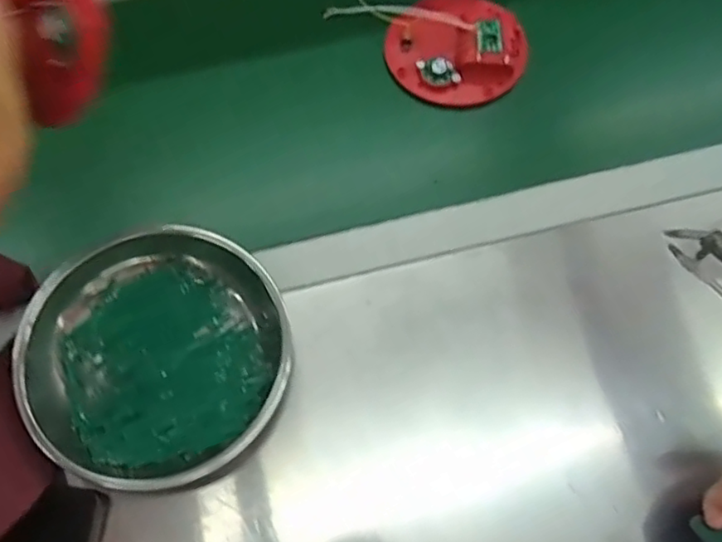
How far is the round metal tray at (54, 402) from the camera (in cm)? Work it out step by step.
Opposite edges: (12, 358), (292, 358)
Physical size ≈ 20.2 cm
Apparent size = 292 - 12 = 280 px
Focal length ≈ 610 px
Depth = focal length × physical size / apparent size = 610 × 20.2 / 280 = 44.0 cm
